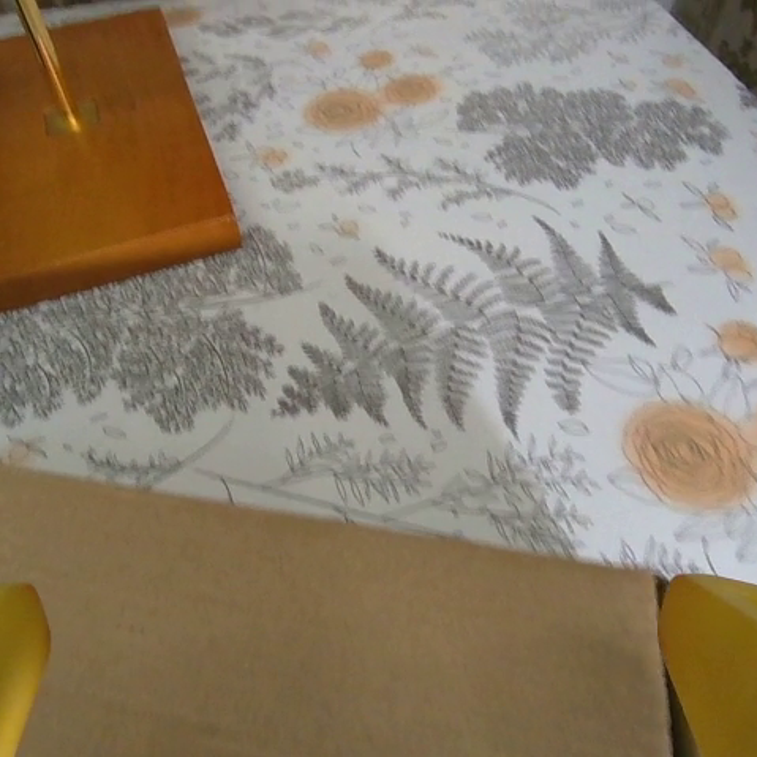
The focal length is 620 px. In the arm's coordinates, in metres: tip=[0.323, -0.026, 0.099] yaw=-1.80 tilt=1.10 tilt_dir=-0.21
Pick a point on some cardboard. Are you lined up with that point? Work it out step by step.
Cardboard: pixel (220, 629)
Where the gripper would land if lowered straight down: (363, 676)
Gap right in the image ≈ -0.030 m
Gap up in the image ≈ 0.009 m
Image right, in the arm's axes = (cos(yaw), sin(yaw)) = (cos(-1.80), sin(-1.80)) = (-0.227, -0.974)
Image up, in the arm's axes = (-sin(yaw), cos(yaw)) = (0.974, -0.227)
Move = gap right × image right + gap up × image up = -0.030 × (-0.227, -0.974) + 0.009 × (0.974, -0.227) = (0.016, 0.027) m
Goal = tip + move = (0.323, -0.026) + (0.016, 0.027) = (0.339, 0.001) m
Length of the move = √(0.016² + 0.027²) = 0.031 m
Lined up (within 0.02 m)? 0.031 ≥ 0.02, so no
